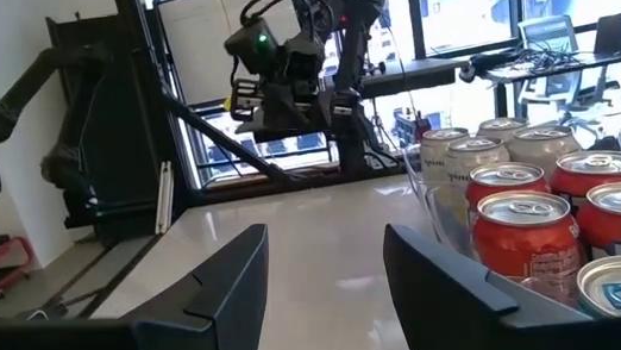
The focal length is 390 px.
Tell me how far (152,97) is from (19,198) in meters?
2.316

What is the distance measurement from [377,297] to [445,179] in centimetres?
15.2

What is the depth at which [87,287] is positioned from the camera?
539mm

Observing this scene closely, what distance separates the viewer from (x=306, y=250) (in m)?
0.515

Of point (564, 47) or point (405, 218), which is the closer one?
point (405, 218)

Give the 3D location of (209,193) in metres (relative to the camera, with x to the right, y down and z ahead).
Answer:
(-0.225, 0.041, 0.852)

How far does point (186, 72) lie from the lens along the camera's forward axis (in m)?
3.869

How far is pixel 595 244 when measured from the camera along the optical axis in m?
0.245

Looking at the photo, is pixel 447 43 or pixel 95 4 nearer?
pixel 95 4

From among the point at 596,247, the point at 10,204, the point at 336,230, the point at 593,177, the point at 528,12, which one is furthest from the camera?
the point at 528,12

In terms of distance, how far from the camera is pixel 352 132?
2.481ft

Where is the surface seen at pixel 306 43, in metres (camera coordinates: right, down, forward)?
(-0.006, -0.182, 0.531)

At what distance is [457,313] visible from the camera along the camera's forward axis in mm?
69

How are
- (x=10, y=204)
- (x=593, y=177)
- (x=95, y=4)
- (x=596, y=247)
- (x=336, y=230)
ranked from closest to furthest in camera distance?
(x=596, y=247) → (x=593, y=177) → (x=336, y=230) → (x=10, y=204) → (x=95, y=4)

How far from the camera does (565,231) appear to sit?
0.236 metres

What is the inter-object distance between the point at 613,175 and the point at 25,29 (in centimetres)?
340.8

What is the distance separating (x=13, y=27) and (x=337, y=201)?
118.33 inches

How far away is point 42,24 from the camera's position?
274.8cm

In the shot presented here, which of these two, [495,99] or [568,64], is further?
[495,99]

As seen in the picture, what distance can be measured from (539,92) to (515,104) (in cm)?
32.2

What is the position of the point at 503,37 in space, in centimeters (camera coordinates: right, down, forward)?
(158.9, -113.3, 321.6)

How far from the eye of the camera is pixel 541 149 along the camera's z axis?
0.386 metres

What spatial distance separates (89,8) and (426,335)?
342.6 cm
